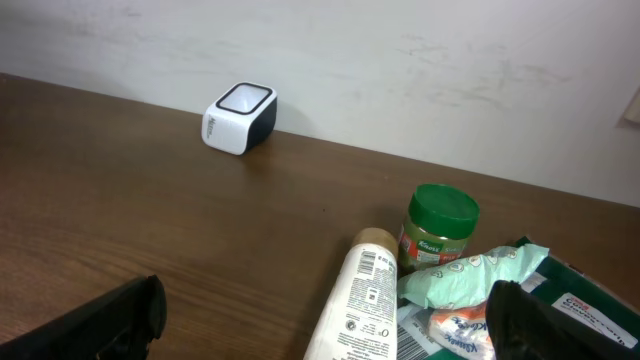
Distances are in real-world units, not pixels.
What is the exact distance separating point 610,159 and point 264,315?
23.69 inches

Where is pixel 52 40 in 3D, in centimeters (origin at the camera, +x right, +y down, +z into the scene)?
(-56.3, -29.5, 68.4)

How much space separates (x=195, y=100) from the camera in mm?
667

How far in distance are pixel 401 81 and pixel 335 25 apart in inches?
5.73

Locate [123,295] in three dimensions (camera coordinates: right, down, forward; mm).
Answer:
(-48, 29, 80)

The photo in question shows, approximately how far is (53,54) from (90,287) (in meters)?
0.668

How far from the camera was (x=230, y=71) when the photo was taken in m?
0.621

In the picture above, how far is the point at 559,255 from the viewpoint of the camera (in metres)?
0.406

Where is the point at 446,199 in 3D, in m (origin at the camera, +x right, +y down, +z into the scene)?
(0.128, 0.020, 0.321)

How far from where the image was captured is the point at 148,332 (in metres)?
0.091

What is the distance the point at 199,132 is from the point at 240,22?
0.690ft

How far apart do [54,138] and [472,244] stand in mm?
637

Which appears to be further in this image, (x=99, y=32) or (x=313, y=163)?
(x=99, y=32)

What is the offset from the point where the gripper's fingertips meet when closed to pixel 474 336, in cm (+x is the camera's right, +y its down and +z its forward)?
(11.9, 8.4, 14.8)

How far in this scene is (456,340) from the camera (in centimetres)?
24.7

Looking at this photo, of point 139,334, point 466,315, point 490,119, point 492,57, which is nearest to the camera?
point 139,334

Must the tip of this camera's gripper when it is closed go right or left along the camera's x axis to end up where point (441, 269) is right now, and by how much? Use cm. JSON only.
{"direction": "right", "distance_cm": 10.3}

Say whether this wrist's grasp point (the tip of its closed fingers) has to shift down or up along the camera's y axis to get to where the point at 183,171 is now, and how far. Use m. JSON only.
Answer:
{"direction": "up", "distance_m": 0.046}

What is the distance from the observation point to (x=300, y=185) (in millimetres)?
477

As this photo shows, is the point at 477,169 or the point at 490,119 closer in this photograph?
the point at 490,119

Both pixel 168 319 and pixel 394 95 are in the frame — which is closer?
pixel 168 319

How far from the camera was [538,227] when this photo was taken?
17.97 inches

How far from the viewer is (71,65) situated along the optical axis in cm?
70.0

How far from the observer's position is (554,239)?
1.432 feet

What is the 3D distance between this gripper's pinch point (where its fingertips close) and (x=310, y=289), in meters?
0.228

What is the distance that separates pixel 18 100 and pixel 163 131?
312 millimetres

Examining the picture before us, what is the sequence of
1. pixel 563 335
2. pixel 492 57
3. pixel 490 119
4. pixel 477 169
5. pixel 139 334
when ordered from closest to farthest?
pixel 563 335
pixel 139 334
pixel 492 57
pixel 490 119
pixel 477 169
